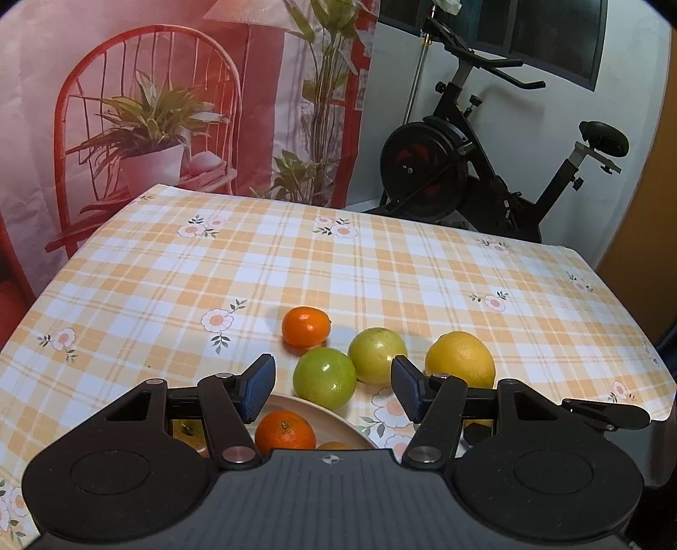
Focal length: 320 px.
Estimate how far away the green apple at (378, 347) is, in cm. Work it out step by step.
Real size ≈ 4.5 cm
Edges: (361, 380), (389, 329)
Size in the image = √((389 − 361)² + (380 − 329)²) = 58 px
Depth = focal length × real size / size in the image = 320 × 4.5 / 58 = 24.8 cm
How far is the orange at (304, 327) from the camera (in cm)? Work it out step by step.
Real size ≈ 4.0 cm
Edges: (282, 327), (330, 327)
Size in the image = 330 − 282 = 48 px
Depth = focal length × real size / size in the image = 320 × 4.0 / 48 = 26.7 cm
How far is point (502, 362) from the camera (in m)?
0.282
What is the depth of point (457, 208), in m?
1.298
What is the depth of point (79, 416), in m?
0.176
